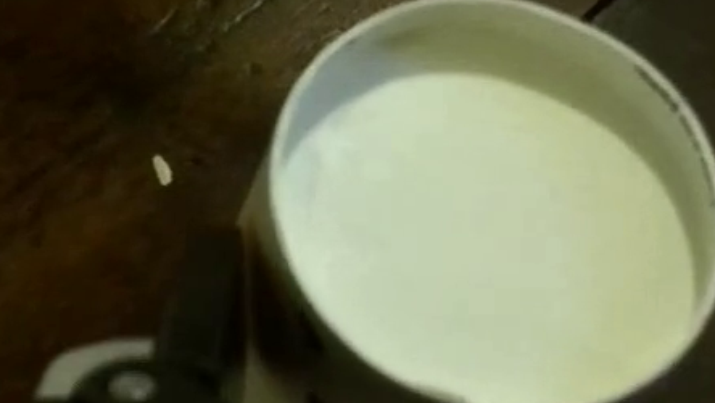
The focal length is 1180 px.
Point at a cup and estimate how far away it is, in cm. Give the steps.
Position in the image: (487, 223)
Opposite edges: (266, 156), (691, 343)
Apparent span = sqrt((691 - 266)^2 + (343 - 156)^2) = 464 px
Real span ≈ 5.6 cm
Depth = focal length * real span / apparent span = 1180 * 5.6 / 464 = 14.2 cm
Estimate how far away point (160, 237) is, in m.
0.267
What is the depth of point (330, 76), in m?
0.155
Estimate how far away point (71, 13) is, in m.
0.303
